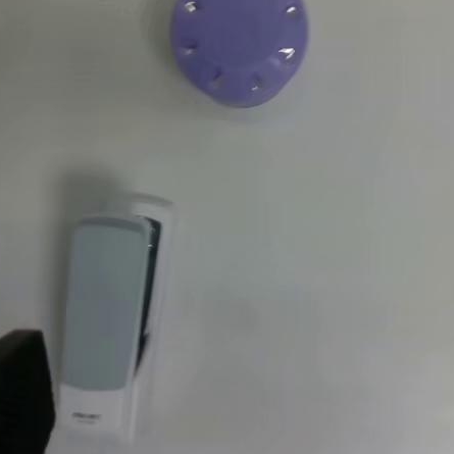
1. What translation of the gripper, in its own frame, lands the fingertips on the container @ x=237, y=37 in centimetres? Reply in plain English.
2.7 centimetres to the left, 3.4 centimetres up and 25.3 centimetres forward from the fingertips.
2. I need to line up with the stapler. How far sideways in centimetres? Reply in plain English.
It's 9.5 centimetres to the left.
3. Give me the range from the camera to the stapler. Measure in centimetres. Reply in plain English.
Depth: 32.2 centimetres.
